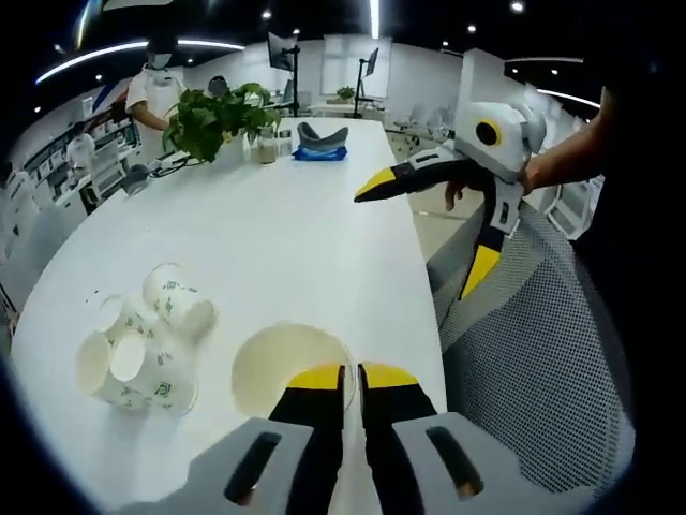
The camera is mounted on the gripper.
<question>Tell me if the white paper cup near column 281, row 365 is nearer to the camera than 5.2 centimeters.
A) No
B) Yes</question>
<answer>A)</answer>
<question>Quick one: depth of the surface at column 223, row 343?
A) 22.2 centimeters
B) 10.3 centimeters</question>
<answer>A)</answer>
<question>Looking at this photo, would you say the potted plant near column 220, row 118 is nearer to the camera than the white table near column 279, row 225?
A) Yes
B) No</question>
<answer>B)</answer>
